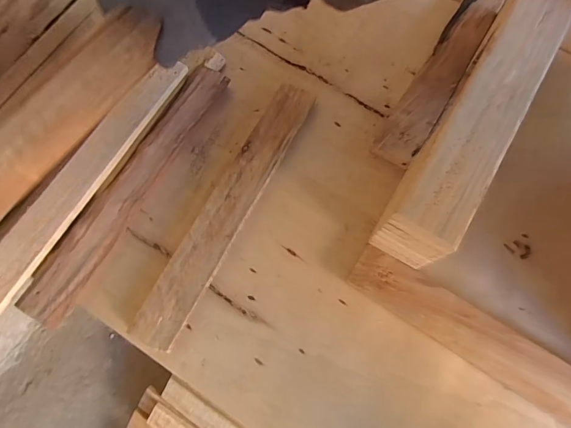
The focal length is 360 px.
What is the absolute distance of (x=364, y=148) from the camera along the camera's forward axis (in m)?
0.452

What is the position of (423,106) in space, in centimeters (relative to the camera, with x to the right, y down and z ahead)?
(17.3, -13.6, 45.8)

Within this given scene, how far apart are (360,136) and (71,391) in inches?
37.15

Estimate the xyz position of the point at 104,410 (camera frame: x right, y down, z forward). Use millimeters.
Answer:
(-445, 484, 887)

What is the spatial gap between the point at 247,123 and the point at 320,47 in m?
0.155

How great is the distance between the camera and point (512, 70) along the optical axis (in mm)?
351

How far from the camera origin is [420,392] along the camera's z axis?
0.368m

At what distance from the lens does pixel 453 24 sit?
0.492m

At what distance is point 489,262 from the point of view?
1.344 ft

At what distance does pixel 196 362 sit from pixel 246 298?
0.082 meters

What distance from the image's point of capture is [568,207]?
43.1 centimetres

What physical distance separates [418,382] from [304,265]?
0.166m

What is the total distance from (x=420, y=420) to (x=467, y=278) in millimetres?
155

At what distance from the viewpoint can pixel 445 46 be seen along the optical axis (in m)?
0.485

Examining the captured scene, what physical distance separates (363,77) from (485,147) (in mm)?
219

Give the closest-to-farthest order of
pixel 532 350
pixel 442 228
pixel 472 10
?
1. pixel 442 228
2. pixel 532 350
3. pixel 472 10

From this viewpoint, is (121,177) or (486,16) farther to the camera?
(486,16)

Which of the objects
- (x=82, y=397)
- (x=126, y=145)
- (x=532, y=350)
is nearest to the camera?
(x=532, y=350)

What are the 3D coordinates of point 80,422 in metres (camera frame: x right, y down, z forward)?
(-0.487, 0.494, 0.856)

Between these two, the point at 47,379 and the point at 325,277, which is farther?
the point at 47,379

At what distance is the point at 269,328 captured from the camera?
38.8 cm

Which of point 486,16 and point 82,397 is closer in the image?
point 486,16

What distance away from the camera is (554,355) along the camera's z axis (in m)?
0.369
